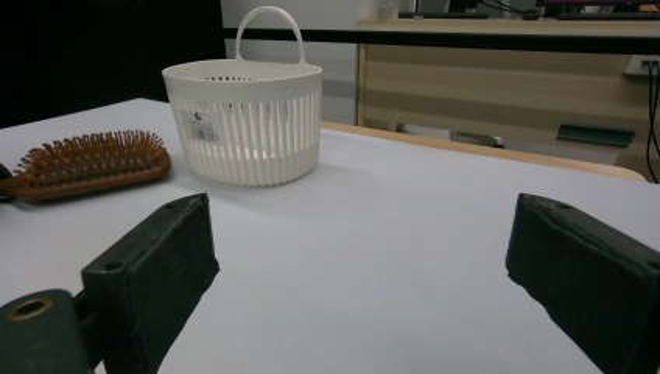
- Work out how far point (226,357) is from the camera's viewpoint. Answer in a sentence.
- From the viewpoint of this photo, point (226,357) is 16.4 centimeters away.
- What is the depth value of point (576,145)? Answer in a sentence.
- The camera sees point (576,145) at a depth of 124.1 centimeters.
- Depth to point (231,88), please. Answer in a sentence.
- The camera depth at point (231,88) is 27.6 centimeters.
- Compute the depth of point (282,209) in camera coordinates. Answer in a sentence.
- Point (282,209) lies at roughly 28.9 centimeters from the camera.
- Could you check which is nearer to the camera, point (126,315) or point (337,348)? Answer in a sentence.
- Looking at point (126,315) and point (337,348), what sits nearer the lens is point (126,315).
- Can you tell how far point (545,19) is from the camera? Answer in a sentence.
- The camera sees point (545,19) at a depth of 124.5 centimeters.
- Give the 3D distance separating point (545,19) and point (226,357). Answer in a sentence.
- The 3D distance between point (545,19) and point (226,357) comes to 154.6 centimeters.
